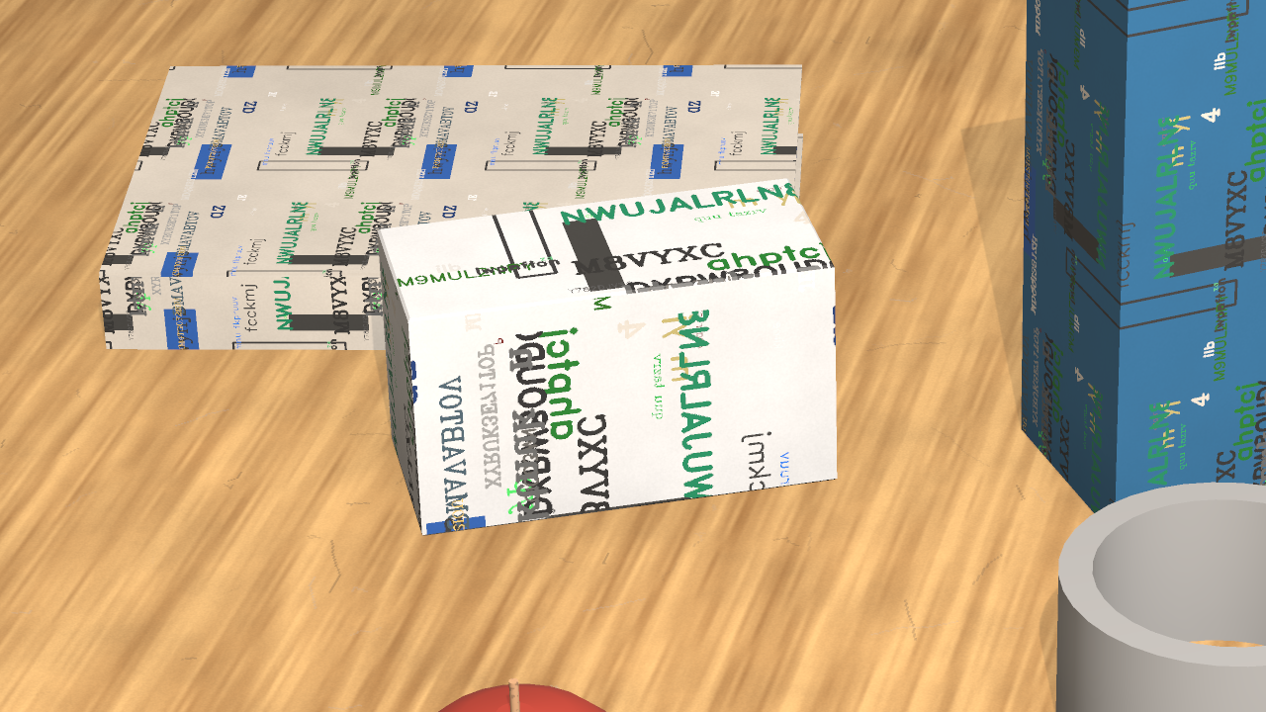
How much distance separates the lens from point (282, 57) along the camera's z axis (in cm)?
163.9

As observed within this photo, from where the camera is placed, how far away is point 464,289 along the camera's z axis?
1322 millimetres

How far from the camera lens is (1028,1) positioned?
131.3 cm

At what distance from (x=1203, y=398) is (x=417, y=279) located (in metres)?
0.238

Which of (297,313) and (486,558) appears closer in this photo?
(486,558)

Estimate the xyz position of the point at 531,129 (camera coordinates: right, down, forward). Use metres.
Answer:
(-0.035, -0.078, 1.519)

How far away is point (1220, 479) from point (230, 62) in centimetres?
46.9

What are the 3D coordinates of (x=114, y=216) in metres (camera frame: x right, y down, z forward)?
(-0.180, -0.049, 1.534)

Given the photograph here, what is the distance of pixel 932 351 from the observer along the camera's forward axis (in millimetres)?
1433

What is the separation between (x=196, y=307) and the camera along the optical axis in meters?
1.442

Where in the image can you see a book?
(397, 146)

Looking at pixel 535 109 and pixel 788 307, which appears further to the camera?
pixel 535 109

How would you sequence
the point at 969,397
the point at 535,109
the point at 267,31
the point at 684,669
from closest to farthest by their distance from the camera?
1. the point at 684,669
2. the point at 969,397
3. the point at 535,109
4. the point at 267,31

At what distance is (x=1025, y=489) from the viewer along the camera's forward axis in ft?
4.454

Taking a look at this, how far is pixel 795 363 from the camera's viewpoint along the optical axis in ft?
4.402

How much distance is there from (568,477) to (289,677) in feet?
0.385

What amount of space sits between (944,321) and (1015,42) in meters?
0.213

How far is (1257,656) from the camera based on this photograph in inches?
46.77
